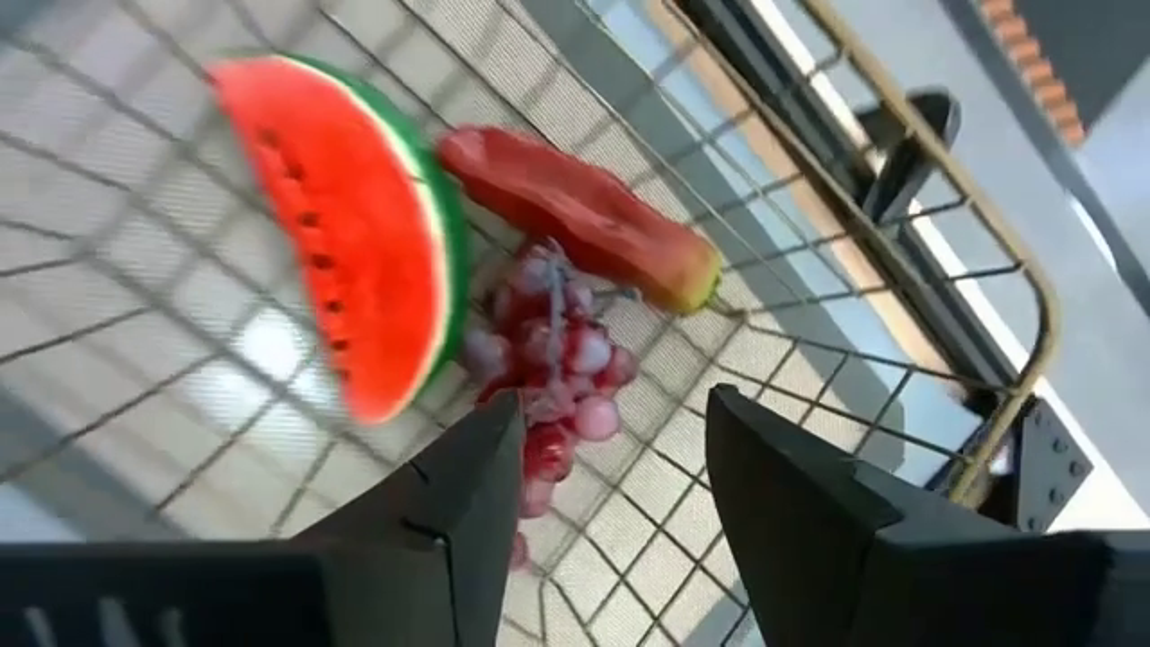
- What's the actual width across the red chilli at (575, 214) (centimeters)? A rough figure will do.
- 4 cm
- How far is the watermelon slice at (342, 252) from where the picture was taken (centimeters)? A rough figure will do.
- 22 cm
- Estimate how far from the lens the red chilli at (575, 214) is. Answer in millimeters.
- 234 mm
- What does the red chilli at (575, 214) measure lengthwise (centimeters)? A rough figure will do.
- 12 cm
